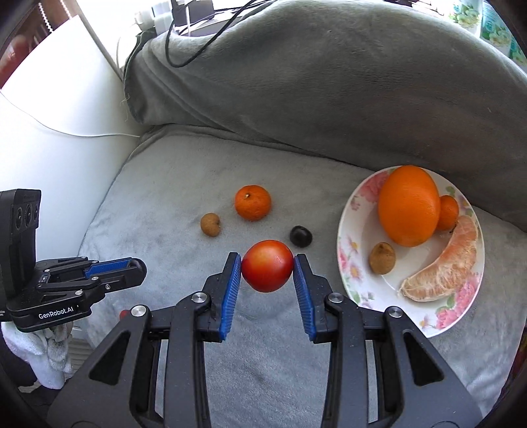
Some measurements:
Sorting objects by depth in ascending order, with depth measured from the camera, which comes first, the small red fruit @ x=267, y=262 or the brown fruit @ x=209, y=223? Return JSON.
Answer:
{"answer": "the small red fruit"}
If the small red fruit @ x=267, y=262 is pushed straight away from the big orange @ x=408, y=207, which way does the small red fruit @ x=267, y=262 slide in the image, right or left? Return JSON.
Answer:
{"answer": "left"}
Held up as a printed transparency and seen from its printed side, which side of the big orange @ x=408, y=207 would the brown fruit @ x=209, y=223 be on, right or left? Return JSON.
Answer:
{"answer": "left"}
